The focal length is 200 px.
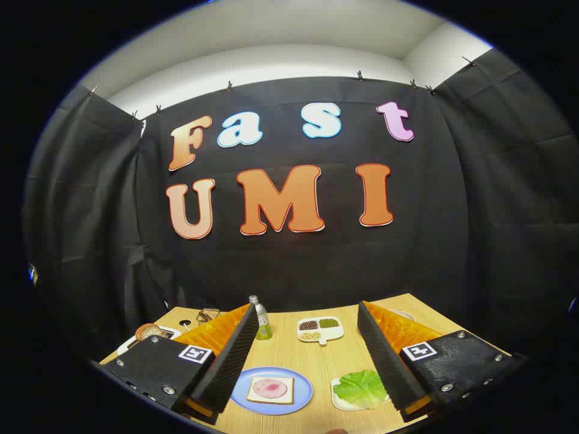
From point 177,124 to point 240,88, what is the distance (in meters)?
0.435

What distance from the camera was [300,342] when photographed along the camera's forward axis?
519 mm

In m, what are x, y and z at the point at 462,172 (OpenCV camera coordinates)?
(0.875, -0.280, 0.700)

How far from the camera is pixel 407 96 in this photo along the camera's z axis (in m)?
0.754

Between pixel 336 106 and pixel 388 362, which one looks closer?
pixel 388 362

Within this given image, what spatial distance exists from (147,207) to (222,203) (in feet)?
1.693

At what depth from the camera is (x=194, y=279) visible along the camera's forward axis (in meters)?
0.906

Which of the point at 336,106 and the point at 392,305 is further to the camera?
the point at 336,106

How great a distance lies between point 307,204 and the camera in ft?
2.663

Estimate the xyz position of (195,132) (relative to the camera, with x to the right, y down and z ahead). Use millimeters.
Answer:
(-513, -522, 886)

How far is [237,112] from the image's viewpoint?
853 millimetres

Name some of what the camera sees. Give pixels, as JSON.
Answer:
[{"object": "blue plate", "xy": [303, 395]}, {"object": "green label", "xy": [261, 317]}, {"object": "small white tray", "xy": [339, 401]}, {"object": "leafy greens", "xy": [360, 387]}, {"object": "toaster", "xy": [207, 314]}]

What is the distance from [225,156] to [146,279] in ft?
2.901

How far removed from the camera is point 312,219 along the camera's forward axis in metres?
0.812

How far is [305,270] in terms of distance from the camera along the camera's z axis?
82.5 centimetres

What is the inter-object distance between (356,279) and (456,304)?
66.6 cm

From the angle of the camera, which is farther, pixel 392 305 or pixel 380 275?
pixel 380 275

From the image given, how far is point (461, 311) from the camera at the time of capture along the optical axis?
0.666m
